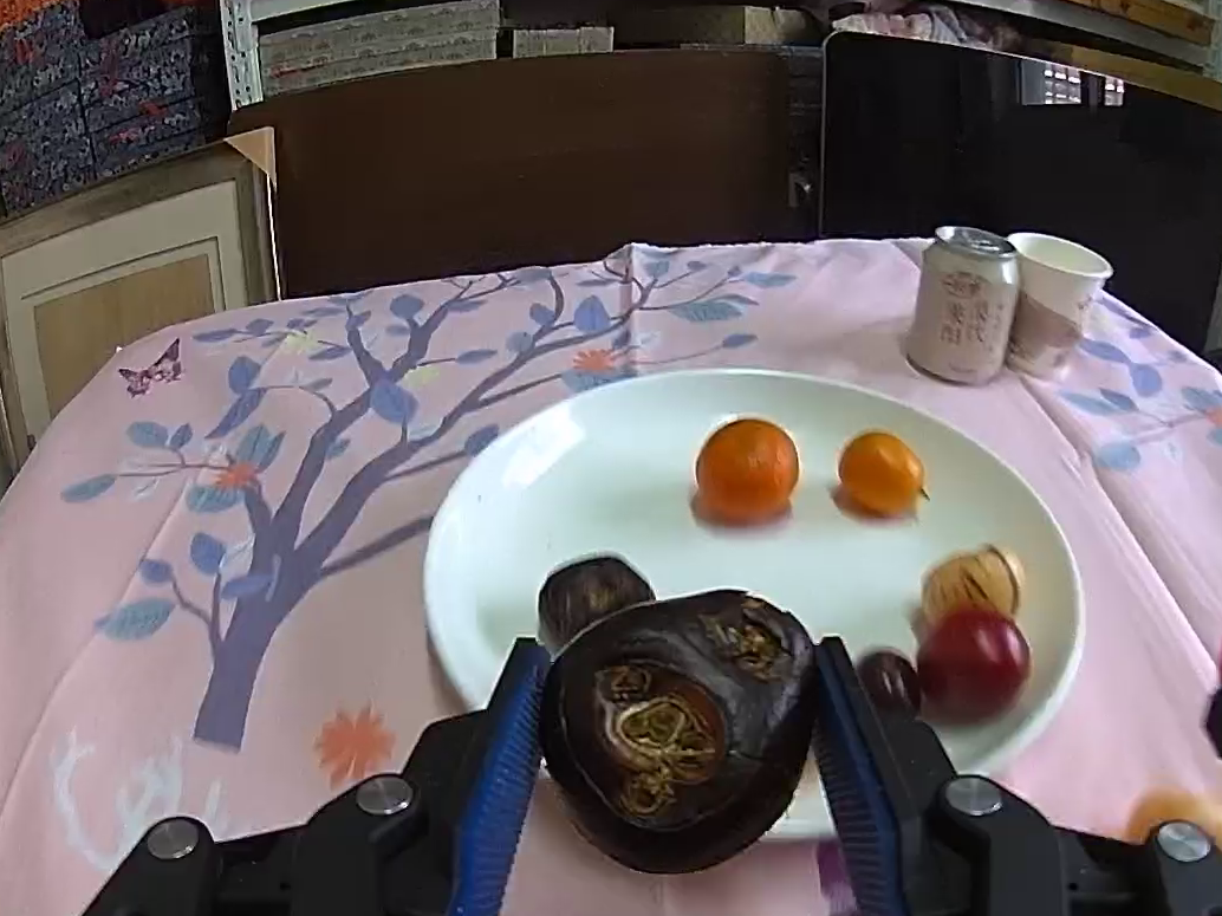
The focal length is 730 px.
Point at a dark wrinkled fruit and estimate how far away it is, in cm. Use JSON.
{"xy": [676, 712], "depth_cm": 10.3}
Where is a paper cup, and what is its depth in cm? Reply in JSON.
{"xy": [1064, 274], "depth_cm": 39.9}
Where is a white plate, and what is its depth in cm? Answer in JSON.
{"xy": [591, 476], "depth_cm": 33.8}
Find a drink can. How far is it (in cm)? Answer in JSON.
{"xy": [972, 274], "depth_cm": 40.3}
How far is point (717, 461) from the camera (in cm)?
30.9
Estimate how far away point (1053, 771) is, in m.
0.22
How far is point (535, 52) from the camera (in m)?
0.99
